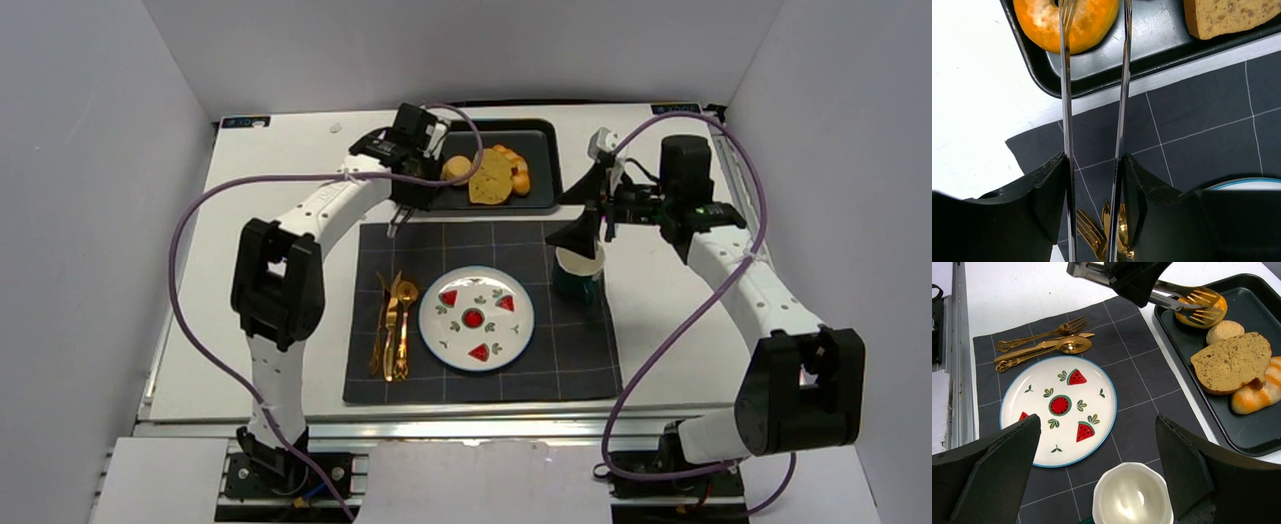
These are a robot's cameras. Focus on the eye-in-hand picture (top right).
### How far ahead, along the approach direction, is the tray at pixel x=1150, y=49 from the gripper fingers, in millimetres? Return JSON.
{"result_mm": 114}

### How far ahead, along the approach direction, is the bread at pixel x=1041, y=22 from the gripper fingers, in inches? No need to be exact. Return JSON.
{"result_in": 4}

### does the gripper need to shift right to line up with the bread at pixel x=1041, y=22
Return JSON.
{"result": false}

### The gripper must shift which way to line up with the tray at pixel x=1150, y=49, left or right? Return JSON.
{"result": "right"}

